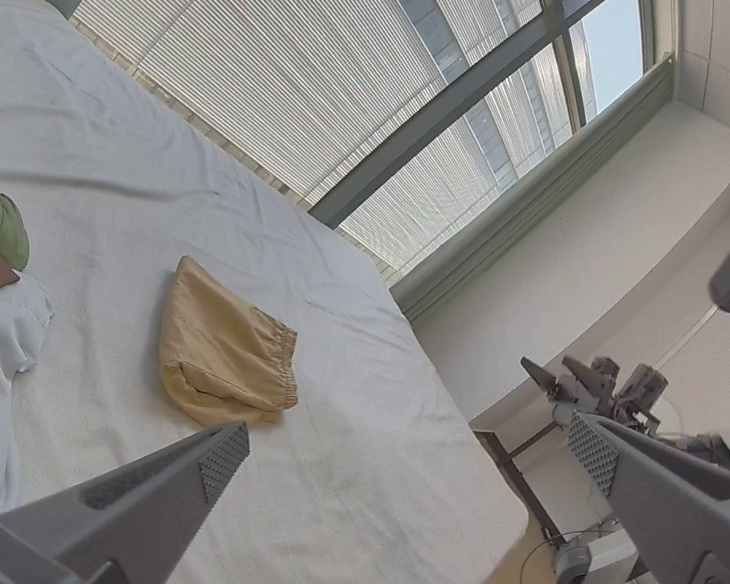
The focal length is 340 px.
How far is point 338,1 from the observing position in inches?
40.74

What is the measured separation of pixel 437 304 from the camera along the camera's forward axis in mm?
2314

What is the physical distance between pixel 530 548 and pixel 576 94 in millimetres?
3057

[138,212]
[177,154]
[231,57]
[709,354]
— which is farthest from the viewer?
[709,354]

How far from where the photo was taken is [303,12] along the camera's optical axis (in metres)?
1.024

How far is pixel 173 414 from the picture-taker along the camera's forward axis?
0.413 meters

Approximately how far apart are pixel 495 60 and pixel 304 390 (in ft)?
5.469

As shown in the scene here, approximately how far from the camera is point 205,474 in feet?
0.252

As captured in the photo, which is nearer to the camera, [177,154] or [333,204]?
[177,154]

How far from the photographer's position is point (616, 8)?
1.375 m

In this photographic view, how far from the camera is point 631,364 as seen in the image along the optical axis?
2117 millimetres

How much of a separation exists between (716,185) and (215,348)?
2.887 meters

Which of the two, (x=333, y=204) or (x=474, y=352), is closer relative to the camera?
(x=333, y=204)

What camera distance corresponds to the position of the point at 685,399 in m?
1.866

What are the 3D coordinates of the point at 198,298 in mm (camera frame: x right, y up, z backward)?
(-274, -15, -543)

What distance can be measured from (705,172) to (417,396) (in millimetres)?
2485

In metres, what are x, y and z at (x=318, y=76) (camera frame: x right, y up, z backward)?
(-0.207, 0.863, -1.228)

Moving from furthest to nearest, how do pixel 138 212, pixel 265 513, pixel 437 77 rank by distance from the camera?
pixel 437 77
pixel 138 212
pixel 265 513

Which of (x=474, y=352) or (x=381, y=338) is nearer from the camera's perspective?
(x=381, y=338)

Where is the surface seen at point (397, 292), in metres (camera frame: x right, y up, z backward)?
(0.201, -0.007, -2.148)

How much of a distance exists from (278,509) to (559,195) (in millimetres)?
2335

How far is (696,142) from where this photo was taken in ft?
5.399

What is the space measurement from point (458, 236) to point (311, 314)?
1389 mm
